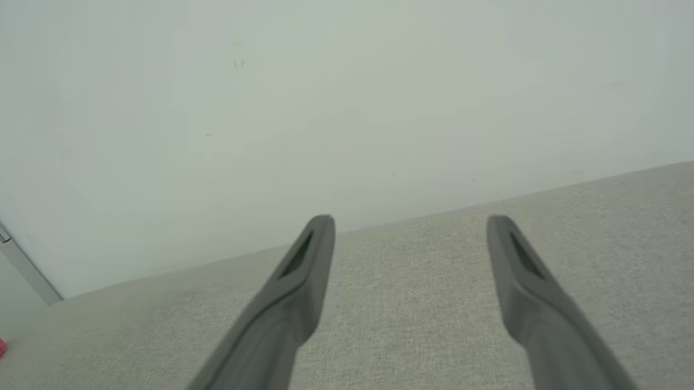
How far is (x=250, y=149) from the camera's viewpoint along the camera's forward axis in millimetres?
684

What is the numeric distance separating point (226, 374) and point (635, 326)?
0.269m

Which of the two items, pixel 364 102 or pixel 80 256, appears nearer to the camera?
pixel 364 102

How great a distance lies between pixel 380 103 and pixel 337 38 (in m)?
0.112

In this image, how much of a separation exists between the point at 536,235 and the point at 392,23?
0.369 m

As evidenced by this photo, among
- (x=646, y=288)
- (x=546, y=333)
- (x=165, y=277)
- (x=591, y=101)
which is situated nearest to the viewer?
(x=546, y=333)

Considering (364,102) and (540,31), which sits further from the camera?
(364,102)

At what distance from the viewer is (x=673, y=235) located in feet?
0.938

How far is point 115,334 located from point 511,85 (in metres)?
0.606

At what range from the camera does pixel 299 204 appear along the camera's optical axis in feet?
2.314

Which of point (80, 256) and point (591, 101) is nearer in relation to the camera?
point (591, 101)

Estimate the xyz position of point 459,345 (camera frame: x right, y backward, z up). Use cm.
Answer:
(8.1, -26.5, -10.9)

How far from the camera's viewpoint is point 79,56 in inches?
27.05

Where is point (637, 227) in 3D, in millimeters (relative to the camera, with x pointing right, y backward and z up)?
(262, -311, -29)

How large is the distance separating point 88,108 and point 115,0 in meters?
0.195

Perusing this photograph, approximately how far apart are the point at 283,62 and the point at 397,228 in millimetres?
322

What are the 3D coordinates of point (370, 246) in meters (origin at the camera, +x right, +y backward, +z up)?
(0.028, -0.449, -0.060)

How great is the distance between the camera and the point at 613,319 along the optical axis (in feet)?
0.775

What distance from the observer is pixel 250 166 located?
27.47 inches

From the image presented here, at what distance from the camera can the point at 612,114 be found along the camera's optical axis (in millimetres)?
527

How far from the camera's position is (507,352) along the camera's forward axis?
24.4cm

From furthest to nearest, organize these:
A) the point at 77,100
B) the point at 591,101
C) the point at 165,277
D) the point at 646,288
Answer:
the point at 77,100 → the point at 165,277 → the point at 591,101 → the point at 646,288

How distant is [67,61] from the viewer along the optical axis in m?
0.694
